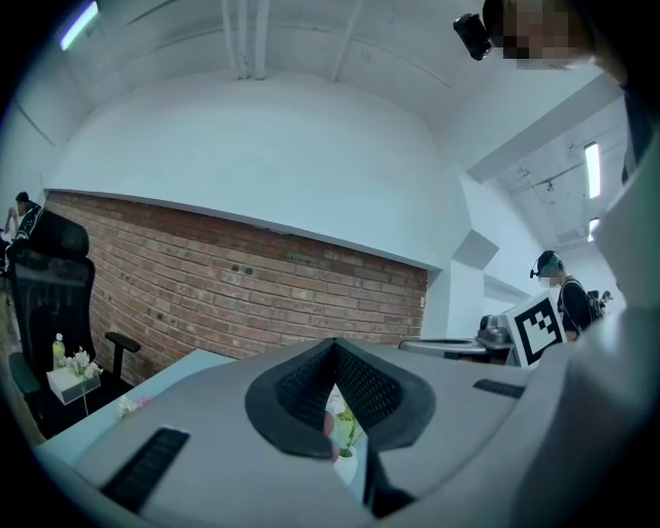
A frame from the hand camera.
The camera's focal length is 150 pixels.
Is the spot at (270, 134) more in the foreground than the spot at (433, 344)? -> no
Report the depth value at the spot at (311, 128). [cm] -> 78.7 centimetres
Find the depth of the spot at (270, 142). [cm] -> 70.4 centimetres
